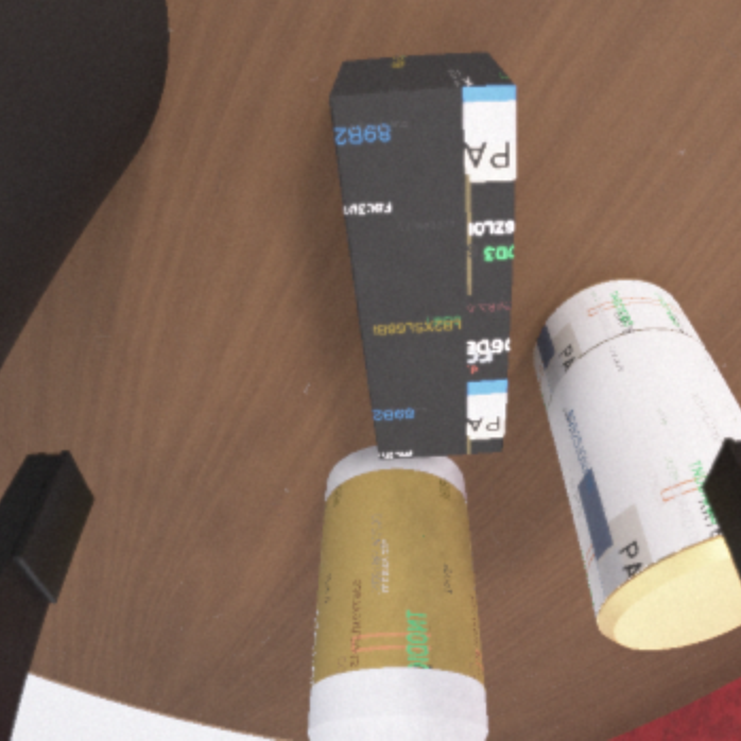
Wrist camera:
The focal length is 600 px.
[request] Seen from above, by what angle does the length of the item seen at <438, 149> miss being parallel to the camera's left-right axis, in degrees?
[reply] 84
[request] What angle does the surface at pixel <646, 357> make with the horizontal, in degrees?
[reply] 90
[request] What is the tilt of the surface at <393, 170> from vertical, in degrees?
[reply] 90
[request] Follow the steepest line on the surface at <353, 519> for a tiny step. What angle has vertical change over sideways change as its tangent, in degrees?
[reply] 90
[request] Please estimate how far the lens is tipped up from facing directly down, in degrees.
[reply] 41
